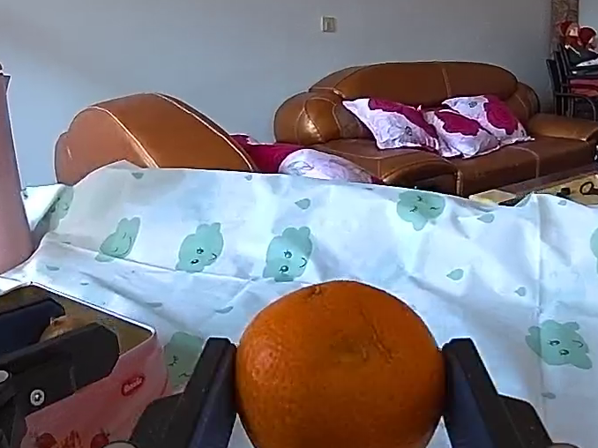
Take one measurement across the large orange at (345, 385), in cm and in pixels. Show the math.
Actual size: about 4.3 cm
Edges: (235, 385), (444, 385)
Size in pixels = 444 - 235 = 209 px
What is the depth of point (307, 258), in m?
0.470
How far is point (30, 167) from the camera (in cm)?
223.5
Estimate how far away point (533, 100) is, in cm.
372.5
